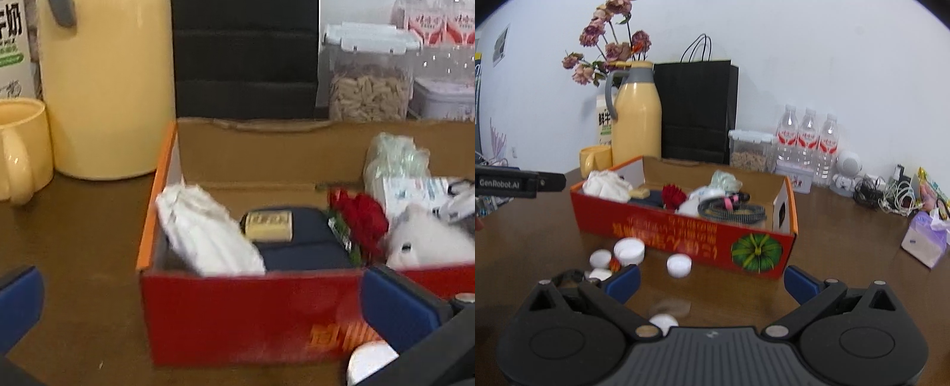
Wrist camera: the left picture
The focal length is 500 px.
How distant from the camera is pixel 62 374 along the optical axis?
0.267 meters

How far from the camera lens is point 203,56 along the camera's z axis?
23.12 inches

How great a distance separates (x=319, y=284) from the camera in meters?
0.245

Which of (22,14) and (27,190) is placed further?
(22,14)

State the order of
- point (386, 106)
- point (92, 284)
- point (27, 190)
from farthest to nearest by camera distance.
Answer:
point (386, 106)
point (27, 190)
point (92, 284)

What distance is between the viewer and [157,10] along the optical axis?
460mm

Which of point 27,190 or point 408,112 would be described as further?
point 408,112

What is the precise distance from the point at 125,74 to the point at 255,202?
0.563 ft

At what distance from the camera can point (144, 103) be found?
1.571 ft

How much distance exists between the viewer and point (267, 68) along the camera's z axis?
0.589 meters

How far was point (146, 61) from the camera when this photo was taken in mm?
466

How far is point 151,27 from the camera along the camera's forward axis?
18.05 inches

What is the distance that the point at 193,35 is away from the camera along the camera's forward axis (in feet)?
1.893

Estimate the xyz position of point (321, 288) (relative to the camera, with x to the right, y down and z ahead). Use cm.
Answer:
(4.2, 4.9, 24.7)

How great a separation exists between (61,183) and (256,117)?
256 millimetres

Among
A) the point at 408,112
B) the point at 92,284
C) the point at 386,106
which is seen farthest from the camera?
the point at 408,112

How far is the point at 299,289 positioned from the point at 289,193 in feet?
0.751

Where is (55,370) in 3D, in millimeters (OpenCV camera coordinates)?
(-106, 107, 269)

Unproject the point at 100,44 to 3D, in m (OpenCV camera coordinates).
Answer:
(-0.126, -0.136, 0.433)

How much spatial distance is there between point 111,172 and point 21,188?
0.104 m

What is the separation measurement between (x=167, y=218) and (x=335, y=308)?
0.104 m

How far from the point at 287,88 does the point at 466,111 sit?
23.9 centimetres

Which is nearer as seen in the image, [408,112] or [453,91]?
[453,91]
